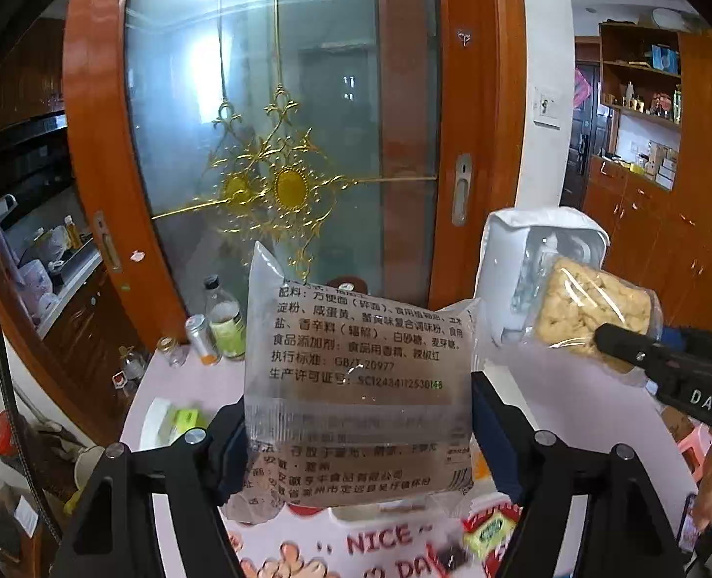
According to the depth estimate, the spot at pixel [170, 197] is 507 millimeters from the camera.
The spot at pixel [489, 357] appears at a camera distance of 598 millimeters.
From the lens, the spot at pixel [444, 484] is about 88 millimeters away.
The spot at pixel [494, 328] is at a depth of 601 millimeters.
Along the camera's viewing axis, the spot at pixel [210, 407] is 519 millimeters out.
